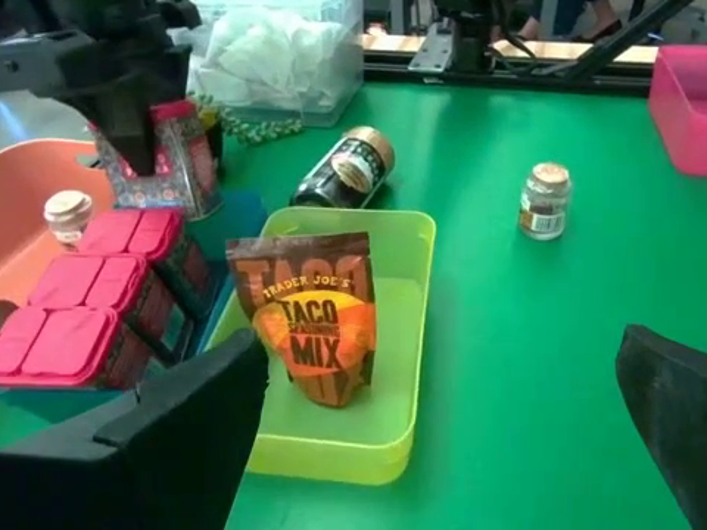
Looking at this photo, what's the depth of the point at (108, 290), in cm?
Roughly 29.5 centimetres.

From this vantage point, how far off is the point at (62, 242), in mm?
Roughly 433 millimetres.

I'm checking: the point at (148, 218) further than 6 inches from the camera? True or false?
True.

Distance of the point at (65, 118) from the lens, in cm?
Roughly 280.5 centimetres.

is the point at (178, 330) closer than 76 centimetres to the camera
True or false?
True.

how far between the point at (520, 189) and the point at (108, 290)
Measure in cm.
Roughly 37.5 centimetres.

